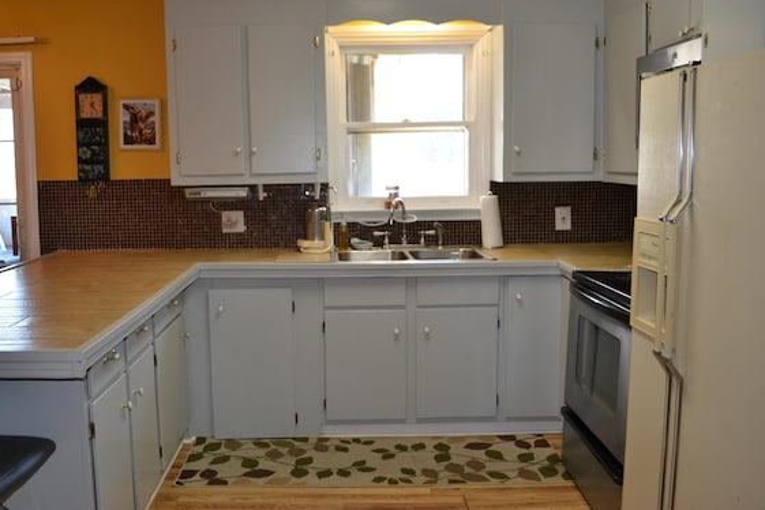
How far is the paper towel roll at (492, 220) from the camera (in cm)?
334.6
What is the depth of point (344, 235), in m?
3.409
